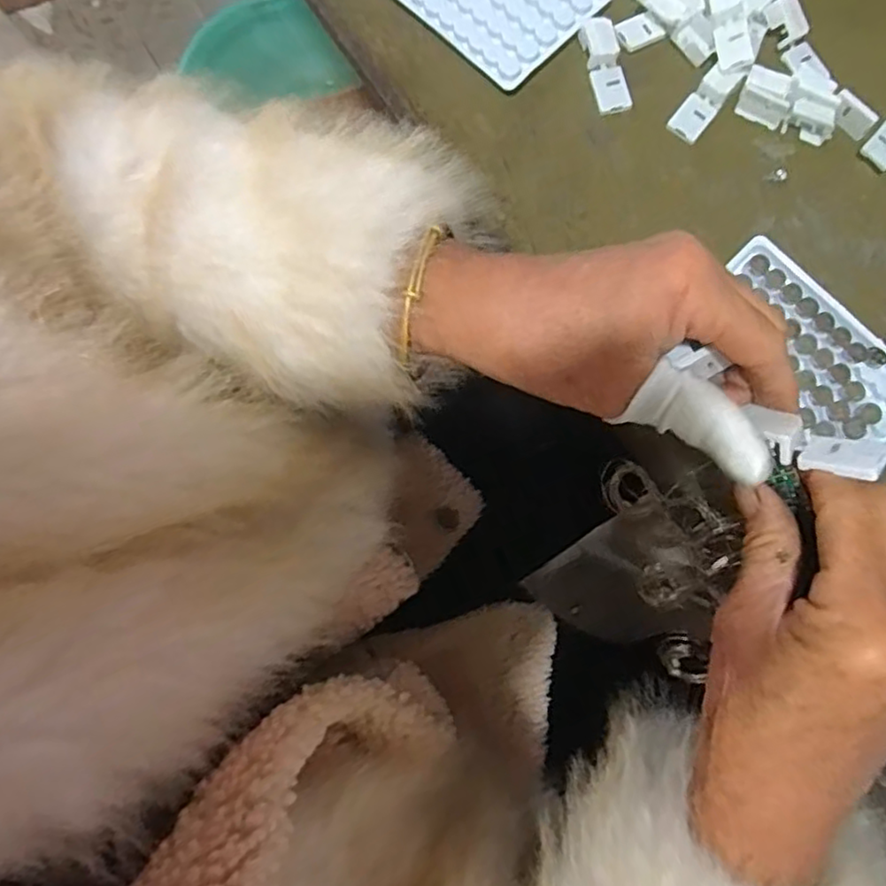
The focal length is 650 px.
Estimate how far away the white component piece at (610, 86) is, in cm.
37.9
